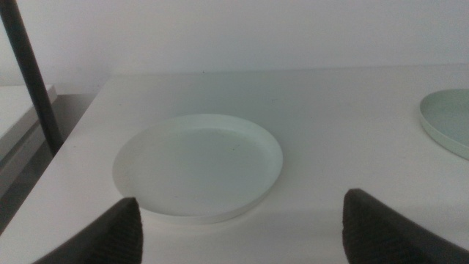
> how far is the hand from the white bowl near (198, 165) at the finger tips
Roughly is fine.
26 centimetres
> how far is the hand from the dark pole near (31, 73) at the finger tips
Roughly is fine.
39 centimetres
